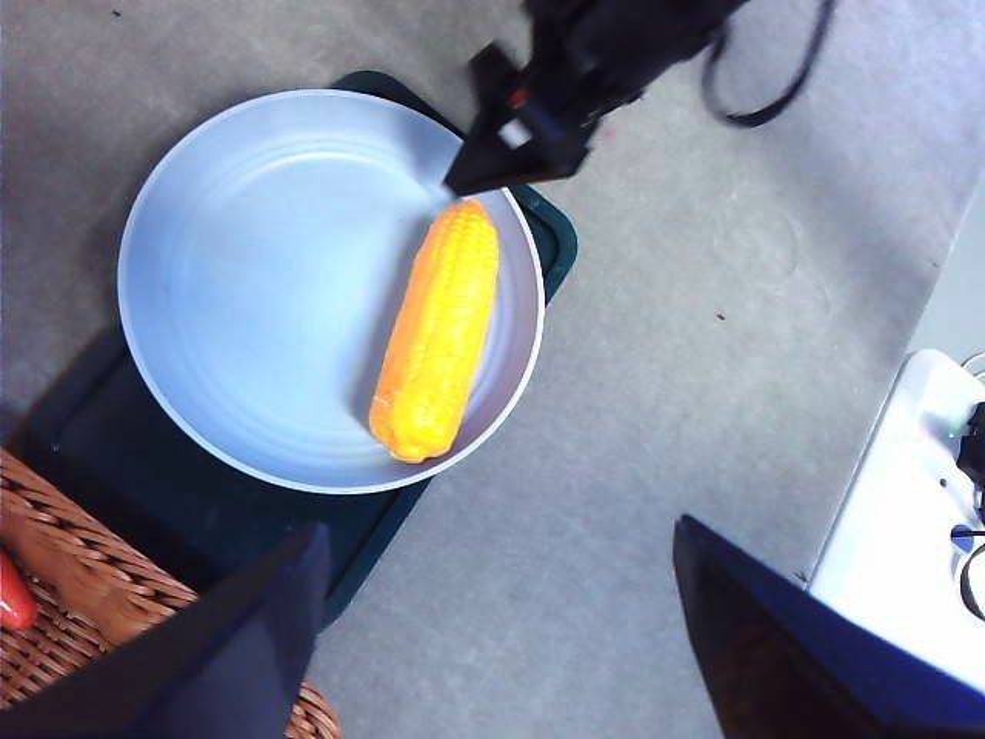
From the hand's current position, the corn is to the left.
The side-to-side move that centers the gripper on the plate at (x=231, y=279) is 137 mm to the left.
